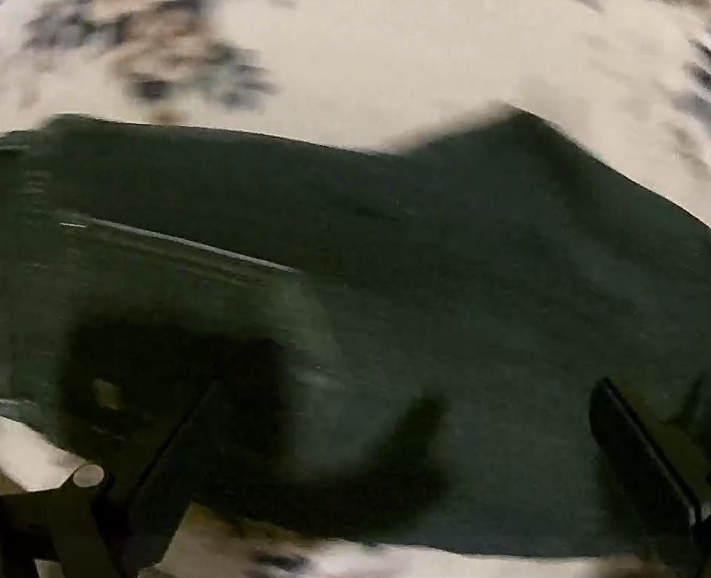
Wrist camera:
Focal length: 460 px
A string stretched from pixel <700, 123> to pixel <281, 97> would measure 9.5 inches.
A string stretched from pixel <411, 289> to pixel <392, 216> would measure 1.3 inches.
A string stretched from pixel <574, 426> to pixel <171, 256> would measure 8.1 inches.
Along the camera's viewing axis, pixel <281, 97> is 8.5 inches out.
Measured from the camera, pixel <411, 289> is 7.9 inches away.
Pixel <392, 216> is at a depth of 7.9 inches.
